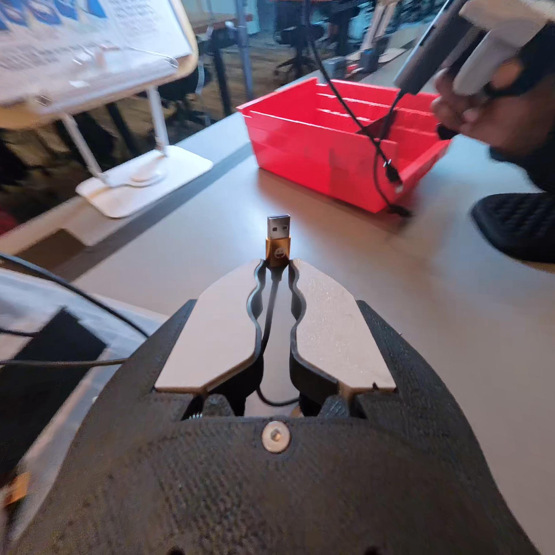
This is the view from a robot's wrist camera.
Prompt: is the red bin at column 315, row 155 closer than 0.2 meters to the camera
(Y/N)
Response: N.

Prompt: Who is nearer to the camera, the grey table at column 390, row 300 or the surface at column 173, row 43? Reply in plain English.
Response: The grey table at column 390, row 300 is the nearer one.

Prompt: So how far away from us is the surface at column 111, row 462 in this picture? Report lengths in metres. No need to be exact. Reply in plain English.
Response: About 0.05 meters from the camera.

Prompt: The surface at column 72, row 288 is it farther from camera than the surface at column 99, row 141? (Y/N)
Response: N.

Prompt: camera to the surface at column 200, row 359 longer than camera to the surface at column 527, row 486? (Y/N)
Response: N.

